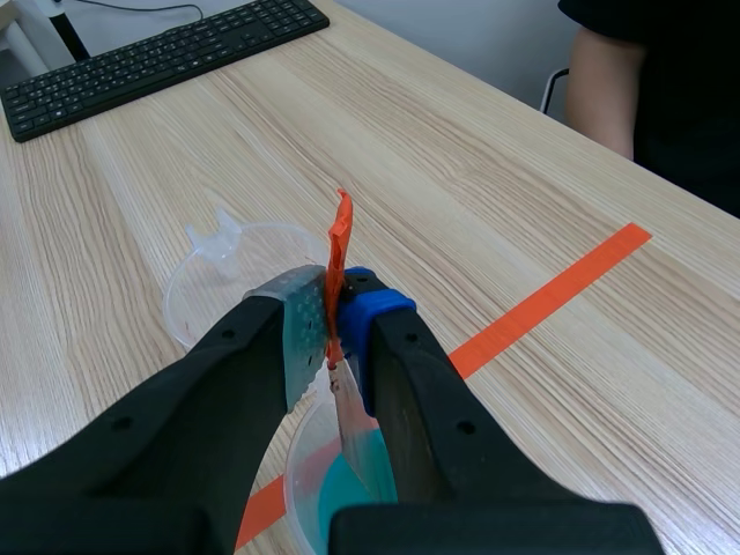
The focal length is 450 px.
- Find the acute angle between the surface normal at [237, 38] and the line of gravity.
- 4°
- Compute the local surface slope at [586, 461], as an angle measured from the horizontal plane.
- 0°
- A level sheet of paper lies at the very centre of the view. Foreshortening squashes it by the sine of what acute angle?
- 52°
